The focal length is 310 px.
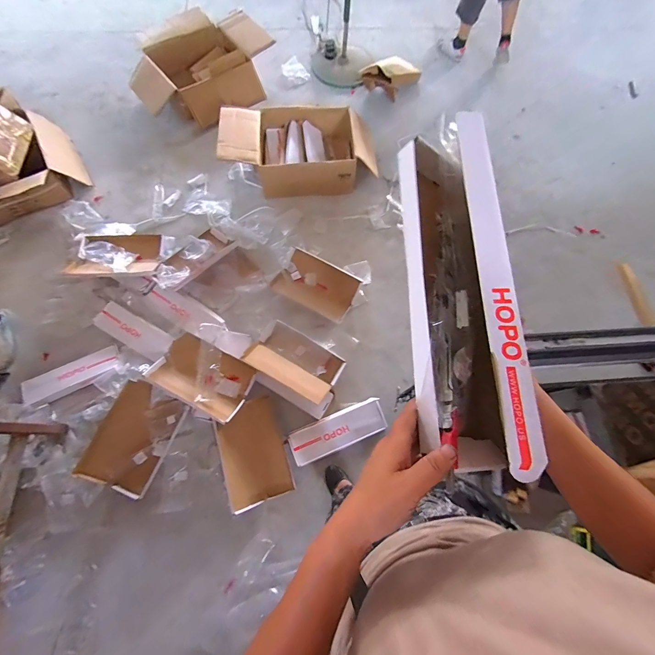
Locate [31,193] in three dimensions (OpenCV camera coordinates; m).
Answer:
(-1.605, -0.725, 1.698)

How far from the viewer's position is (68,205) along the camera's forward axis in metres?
1.823

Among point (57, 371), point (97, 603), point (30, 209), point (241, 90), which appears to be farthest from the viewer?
point (241, 90)

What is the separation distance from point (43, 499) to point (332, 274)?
1.567m

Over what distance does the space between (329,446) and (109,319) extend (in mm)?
1223

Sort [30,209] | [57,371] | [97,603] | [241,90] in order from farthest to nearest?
[241,90], [30,209], [57,371], [97,603]

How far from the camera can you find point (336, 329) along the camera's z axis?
1.598m

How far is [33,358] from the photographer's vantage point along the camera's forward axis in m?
1.530

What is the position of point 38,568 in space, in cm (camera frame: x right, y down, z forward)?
(-110.4, 92.4, 119.8)

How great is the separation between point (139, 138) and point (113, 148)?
0.176 m

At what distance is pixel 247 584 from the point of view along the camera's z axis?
3.939 ft

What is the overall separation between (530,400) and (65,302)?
6.640ft

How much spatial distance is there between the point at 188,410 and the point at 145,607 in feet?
2.352

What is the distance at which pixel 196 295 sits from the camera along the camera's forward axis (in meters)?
1.652

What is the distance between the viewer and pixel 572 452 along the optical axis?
0.369m

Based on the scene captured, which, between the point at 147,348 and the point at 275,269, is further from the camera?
the point at 275,269

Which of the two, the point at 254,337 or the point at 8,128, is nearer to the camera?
the point at 254,337

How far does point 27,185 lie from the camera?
5.522ft

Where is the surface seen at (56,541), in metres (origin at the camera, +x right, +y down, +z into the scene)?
(-1.078, 0.849, 1.246)

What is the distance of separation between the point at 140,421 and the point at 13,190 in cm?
141.3

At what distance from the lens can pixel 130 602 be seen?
1.178 m

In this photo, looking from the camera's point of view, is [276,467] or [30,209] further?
[30,209]

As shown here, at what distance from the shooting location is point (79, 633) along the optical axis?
1146mm
